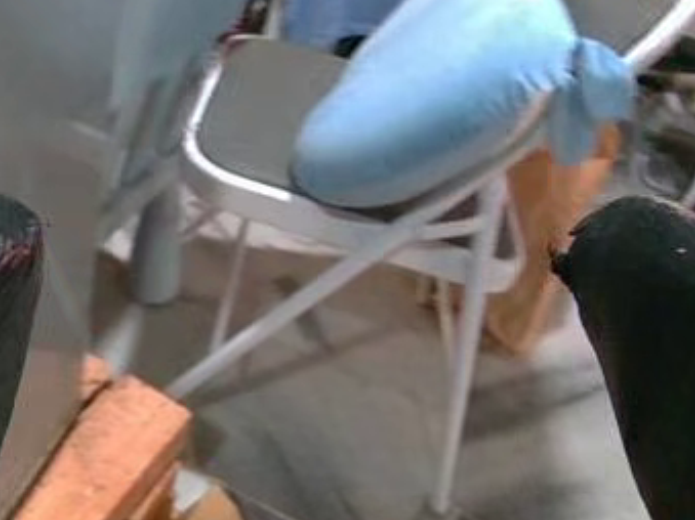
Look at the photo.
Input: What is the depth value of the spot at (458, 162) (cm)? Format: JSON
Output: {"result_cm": 74.8}
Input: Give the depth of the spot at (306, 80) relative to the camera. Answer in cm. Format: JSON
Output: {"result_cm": 101.0}
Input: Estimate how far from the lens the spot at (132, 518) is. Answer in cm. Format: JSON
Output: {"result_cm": 80.8}
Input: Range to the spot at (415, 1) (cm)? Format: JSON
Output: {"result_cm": 98.2}
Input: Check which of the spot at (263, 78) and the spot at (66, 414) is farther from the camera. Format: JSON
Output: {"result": "spot at (263, 78)"}
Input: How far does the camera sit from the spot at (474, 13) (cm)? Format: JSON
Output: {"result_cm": 80.8}
